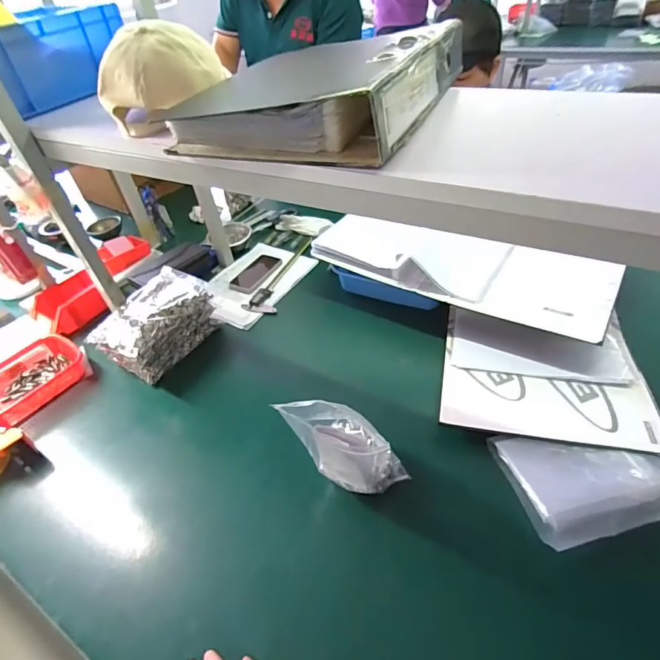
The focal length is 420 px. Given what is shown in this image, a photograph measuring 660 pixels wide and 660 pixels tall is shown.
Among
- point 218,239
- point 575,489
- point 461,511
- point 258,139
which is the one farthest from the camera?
point 218,239

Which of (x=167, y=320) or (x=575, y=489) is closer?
(x=575, y=489)

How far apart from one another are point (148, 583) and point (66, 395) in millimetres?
496

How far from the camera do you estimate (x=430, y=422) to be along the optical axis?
746 millimetres

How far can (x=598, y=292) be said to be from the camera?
33.30 inches

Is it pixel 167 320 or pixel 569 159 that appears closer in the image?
pixel 569 159

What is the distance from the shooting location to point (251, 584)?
0.602m

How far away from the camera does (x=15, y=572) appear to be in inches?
25.46

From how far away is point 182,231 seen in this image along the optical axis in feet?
4.668

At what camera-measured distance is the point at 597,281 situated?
87.8 cm

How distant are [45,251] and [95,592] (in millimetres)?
1274

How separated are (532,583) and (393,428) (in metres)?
0.299

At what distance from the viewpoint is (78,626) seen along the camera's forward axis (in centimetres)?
57.9

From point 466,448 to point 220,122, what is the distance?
2.023ft

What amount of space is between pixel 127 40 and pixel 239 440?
2.131 feet

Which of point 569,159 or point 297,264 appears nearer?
point 569,159

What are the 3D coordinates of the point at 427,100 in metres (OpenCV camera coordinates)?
(0.116, -0.274, 0.508)

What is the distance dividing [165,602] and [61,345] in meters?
0.665

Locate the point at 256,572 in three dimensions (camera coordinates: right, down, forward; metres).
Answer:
(-0.106, 0.352, 0.616)

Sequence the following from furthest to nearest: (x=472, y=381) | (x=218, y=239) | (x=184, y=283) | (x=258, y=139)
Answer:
1. (x=218, y=239)
2. (x=184, y=283)
3. (x=472, y=381)
4. (x=258, y=139)

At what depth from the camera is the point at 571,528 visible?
594 mm

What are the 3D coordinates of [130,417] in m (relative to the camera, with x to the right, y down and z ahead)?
(-0.414, 0.182, 0.881)

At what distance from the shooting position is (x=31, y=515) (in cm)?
72.3
